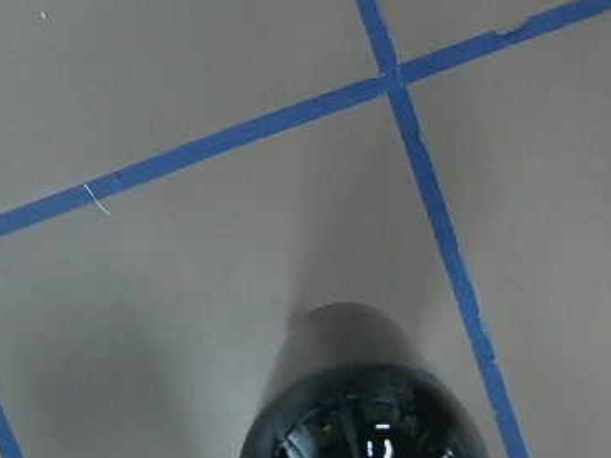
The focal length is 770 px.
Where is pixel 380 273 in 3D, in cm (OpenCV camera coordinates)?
(3.7, 2.2, 38.1)

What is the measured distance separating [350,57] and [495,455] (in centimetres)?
21.3

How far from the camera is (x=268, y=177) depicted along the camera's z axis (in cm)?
37.9

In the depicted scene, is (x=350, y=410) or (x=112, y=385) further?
(x=112, y=385)

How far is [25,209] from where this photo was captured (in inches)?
14.90

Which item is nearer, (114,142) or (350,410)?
(350,410)

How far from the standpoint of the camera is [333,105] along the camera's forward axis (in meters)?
0.38

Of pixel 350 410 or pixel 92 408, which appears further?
pixel 92 408

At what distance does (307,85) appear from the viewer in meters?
0.38

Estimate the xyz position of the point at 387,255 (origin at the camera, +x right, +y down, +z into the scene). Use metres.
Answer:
(0.040, 0.013, 0.381)

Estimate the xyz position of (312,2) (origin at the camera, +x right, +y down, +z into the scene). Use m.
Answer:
(0.003, -0.107, 0.375)

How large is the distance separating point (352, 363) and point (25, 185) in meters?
0.22

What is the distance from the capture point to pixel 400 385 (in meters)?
0.22

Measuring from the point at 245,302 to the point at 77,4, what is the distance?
0.16m

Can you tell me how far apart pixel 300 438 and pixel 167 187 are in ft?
0.63

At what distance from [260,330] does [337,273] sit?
0.156 feet

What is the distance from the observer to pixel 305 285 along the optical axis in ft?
1.25

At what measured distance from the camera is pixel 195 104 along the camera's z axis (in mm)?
377

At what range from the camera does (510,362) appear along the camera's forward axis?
38.4cm

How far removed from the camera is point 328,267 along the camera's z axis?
15.00 inches

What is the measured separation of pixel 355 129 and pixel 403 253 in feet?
0.21
